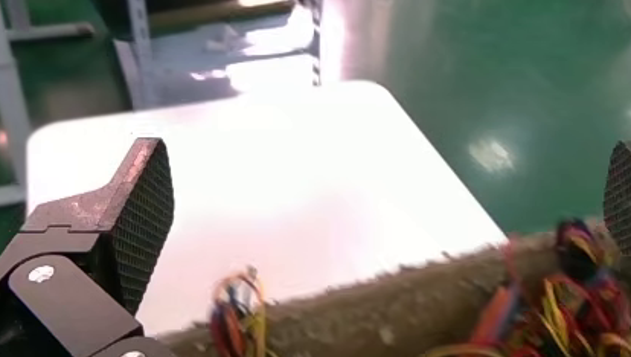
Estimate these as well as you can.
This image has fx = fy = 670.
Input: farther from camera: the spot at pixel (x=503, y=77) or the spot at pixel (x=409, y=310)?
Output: The spot at pixel (x=503, y=77) is deeper.
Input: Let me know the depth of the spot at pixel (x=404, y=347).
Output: 0.45 m.
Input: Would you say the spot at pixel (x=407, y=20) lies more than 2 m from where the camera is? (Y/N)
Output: Y
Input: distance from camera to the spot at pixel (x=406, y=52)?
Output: Its depth is about 2.33 m.
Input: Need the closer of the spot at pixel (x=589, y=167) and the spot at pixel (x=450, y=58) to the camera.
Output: The spot at pixel (x=589, y=167).
